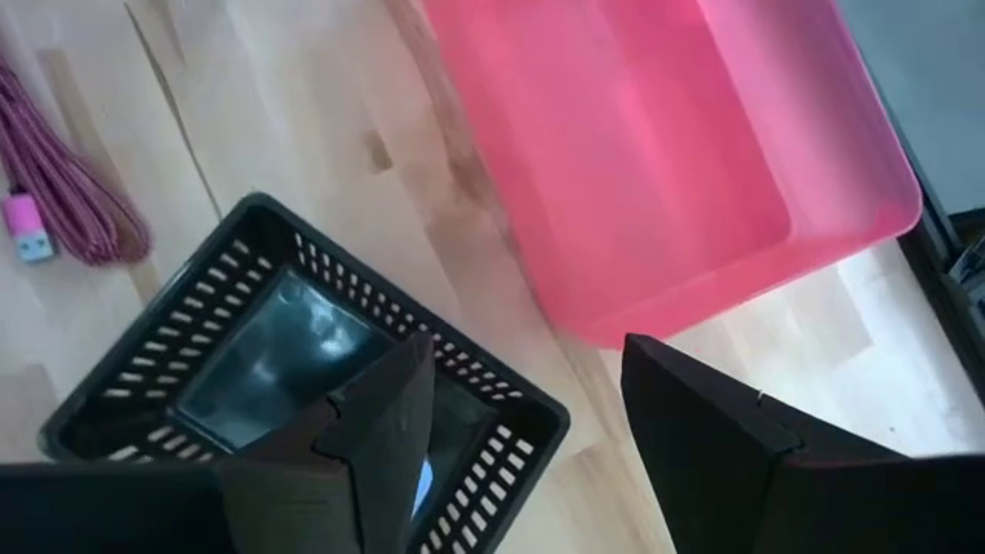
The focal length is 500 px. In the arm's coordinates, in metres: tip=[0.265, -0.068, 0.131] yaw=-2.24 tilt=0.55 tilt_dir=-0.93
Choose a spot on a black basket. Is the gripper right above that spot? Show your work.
Black basket: pixel (131, 417)
Going straight down, the gripper lands at: (481, 361)
Error right in the image ≈ -0.135 m
Error up in the image ≈ -0.023 m
Image right, in the arm's axes = (cos(yaw), sin(yaw)) = (cos(-2.24), sin(-2.24)) = (-0.620, -0.784)
Image up, in the arm's axes = (-sin(yaw), cos(yaw)) = (0.784, -0.620)
Move = error right × image right + error up × image up = -0.135 × (-0.620, -0.784) + (-0.023) × (0.784, -0.620) = (0.066, 0.120) m
New position = tip + move = (0.265, -0.068) + (0.066, 0.120) = (0.331, 0.052) m
Distance to move = √(0.066² + 0.120²) = 0.137 m
Lined up (within 0.02 m)? 0.137 ≥ 0.02, so no
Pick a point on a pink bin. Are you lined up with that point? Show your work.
Pink bin: pixel (688, 146)
Going straight down, the gripper lands at: (481, 361)
Error right in the image ≈ 0.131 m
Error up in the image ≈ 0.124 m
Image right, in the arm's axes = (cos(yaw), sin(yaw)) = (cos(-2.24), sin(-2.24)) = (-0.620, -0.784)
Image up, in the arm's axes = (-sin(yaw), cos(yaw)) = (0.784, -0.620)
Move = error right × image right + error up × image up = 0.131 × (-0.620, -0.784) + 0.124 × (0.784, -0.620) = (0.016, -0.180) m
New position = tip + move = (0.265, -0.068) + (0.016, -0.180) = (0.281, -0.248) m
Distance to move = √(0.016² + (-0.180)²) = 0.181 m
Lined up (within 0.02 m)? 0.181 ≥ 0.02, so no
